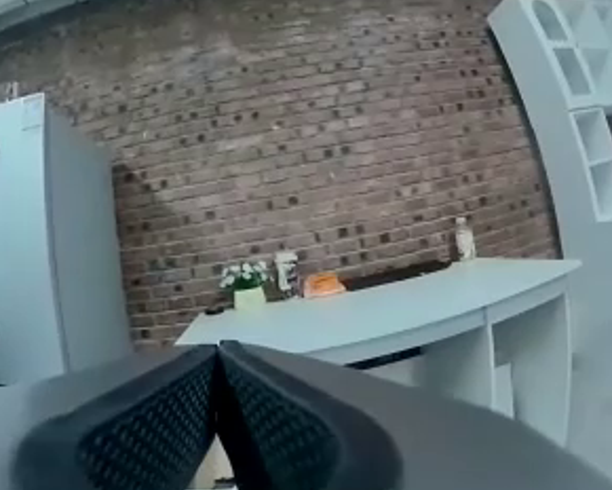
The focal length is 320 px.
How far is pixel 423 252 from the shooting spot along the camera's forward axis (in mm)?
1407

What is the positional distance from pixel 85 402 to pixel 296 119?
1379mm

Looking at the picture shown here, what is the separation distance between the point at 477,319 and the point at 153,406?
3.099 ft

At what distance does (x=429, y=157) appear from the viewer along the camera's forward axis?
140.8cm

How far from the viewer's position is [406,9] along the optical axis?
1.392 metres

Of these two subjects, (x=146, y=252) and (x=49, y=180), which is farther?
(x=146, y=252)

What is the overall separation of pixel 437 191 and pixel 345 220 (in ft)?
1.477

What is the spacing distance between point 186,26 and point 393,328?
1518 millimetres

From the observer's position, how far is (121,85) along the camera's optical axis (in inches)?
46.33

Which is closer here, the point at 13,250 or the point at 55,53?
the point at 13,250

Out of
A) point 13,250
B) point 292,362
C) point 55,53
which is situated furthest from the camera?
point 55,53

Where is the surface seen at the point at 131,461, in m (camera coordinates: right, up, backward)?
(-0.039, -0.056, -0.066)

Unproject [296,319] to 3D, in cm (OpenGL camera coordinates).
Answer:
(-2.5, -22.7, -97.8)

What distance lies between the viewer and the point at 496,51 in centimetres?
147.4

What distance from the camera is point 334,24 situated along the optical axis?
1334 mm

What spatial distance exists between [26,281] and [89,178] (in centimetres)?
46.1

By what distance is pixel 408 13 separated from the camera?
139.3 cm

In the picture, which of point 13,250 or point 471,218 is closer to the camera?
point 13,250

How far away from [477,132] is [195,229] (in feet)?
4.553

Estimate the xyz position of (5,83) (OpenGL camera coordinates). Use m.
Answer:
(-1.580, 0.831, -1.052)

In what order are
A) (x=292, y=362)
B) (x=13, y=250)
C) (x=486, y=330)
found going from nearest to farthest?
(x=292, y=362), (x=13, y=250), (x=486, y=330)

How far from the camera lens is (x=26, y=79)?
107.7 centimetres

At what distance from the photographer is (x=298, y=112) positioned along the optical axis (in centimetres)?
131.4
